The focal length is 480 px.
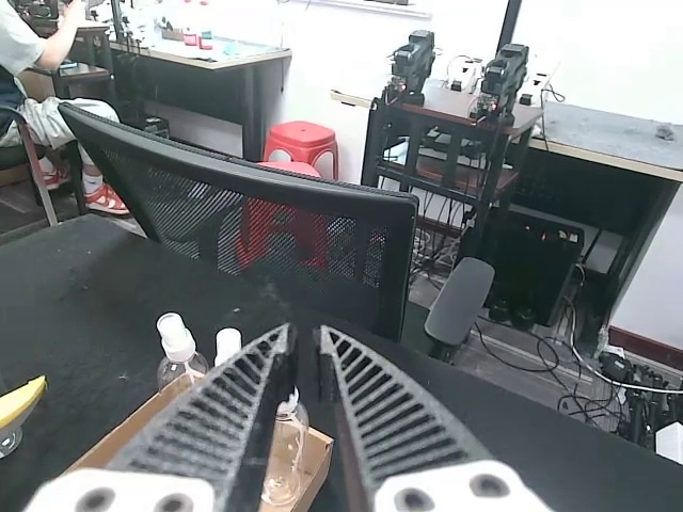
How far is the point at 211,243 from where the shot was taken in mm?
582

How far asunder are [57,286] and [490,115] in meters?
0.860

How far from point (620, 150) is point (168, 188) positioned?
106.2cm

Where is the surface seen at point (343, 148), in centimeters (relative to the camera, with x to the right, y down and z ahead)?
(3.3, -43.2, 202.5)

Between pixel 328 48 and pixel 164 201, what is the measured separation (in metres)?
1.502

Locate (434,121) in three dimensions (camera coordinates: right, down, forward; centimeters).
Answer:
(23.0, -30.1, 111.6)

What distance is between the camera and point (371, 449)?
3.43 inches

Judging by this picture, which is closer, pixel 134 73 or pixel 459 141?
pixel 459 141

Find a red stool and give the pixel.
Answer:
[304, 140]

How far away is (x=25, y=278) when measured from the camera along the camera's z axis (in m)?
0.594

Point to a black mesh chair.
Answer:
(268, 228)

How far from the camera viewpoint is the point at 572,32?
4.445 ft

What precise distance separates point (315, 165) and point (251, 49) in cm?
52.1

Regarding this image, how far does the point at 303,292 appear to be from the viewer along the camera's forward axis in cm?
56.6

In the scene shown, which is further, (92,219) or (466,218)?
(466,218)

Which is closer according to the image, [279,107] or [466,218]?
[466,218]

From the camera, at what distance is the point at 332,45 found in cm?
185.2

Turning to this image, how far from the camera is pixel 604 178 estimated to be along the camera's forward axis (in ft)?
4.532

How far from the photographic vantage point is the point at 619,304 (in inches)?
58.84
